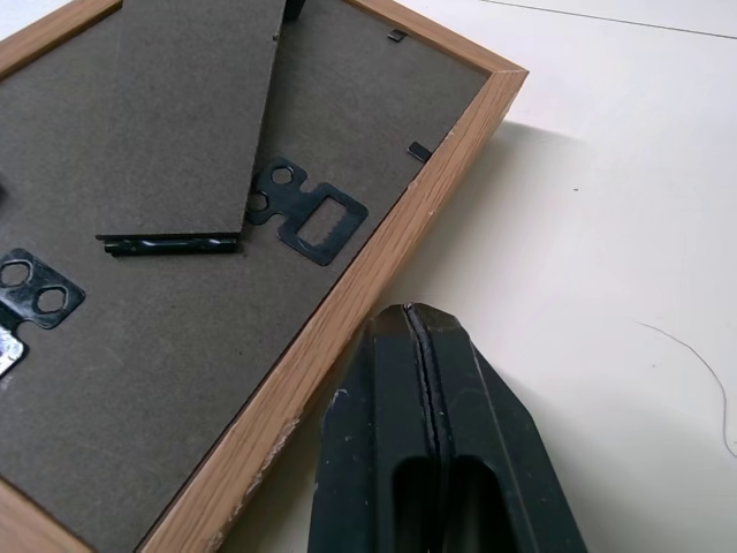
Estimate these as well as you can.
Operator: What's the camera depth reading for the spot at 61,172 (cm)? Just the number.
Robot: 11
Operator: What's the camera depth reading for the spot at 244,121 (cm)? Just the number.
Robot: 12
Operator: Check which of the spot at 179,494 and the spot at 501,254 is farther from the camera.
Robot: spot at 501,254
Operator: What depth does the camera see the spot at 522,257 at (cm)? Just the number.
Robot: 13
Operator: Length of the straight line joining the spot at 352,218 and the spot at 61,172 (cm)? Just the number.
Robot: 7
